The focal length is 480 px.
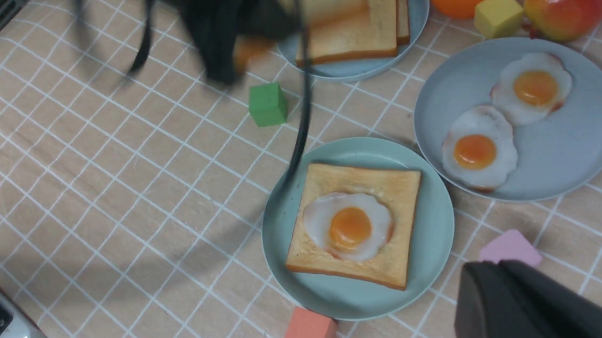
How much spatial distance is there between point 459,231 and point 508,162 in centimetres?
8.3

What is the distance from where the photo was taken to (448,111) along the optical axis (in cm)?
51.2

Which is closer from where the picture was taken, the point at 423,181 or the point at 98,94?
the point at 423,181

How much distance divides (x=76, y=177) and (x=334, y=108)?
335mm

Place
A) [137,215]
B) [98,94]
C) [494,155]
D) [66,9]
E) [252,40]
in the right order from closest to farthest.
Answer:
[252,40], [494,155], [137,215], [98,94], [66,9]

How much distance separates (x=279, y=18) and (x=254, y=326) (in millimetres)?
284

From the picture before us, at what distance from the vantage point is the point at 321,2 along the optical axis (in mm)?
410

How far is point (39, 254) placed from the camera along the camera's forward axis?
1.869ft

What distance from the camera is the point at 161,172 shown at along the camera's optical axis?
1.900ft

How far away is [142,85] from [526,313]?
634 millimetres

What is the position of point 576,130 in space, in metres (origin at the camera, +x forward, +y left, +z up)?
(0.468, -0.265, 0.037)

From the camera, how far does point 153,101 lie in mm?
635

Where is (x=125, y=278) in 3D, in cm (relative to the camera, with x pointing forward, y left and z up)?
(52.5, 19.1, -12.0)

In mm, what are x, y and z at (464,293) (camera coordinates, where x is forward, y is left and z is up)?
(98, -33, -26)

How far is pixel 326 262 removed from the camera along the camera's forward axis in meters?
0.456

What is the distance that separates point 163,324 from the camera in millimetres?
489

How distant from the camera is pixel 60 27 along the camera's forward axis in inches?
29.74

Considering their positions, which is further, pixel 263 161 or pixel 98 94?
pixel 98 94

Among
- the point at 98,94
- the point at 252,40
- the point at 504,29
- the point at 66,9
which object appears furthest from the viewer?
the point at 66,9

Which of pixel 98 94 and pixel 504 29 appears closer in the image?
pixel 504 29

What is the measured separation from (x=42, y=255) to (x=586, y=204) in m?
0.581

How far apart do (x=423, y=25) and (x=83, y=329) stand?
0.497 m

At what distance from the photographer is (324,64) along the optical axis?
0.577 meters
